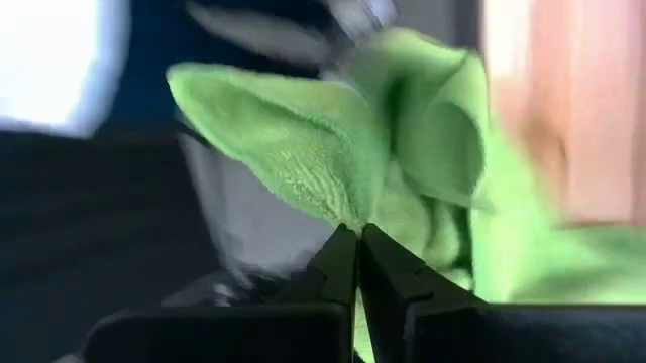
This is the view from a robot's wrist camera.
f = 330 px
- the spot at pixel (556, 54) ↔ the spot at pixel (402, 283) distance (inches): 8.0
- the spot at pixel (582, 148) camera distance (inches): 7.8
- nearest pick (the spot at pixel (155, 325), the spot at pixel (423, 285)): spot at pixel (155, 325)
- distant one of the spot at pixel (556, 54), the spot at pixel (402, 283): spot at pixel (556, 54)
